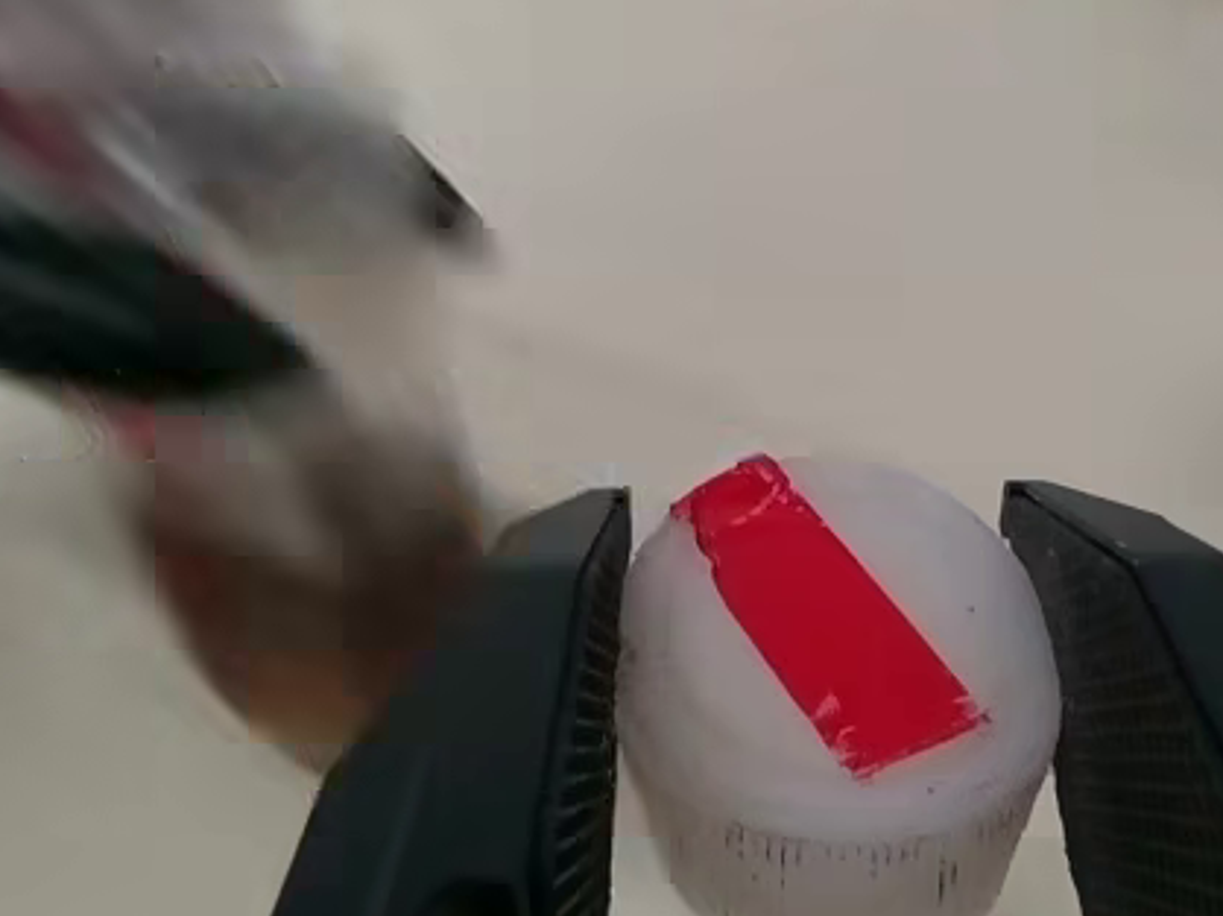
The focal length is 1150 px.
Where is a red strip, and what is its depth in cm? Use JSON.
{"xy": [838, 709], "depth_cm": 7.7}
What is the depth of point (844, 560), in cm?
8.4
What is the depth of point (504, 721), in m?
0.06
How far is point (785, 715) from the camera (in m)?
0.08
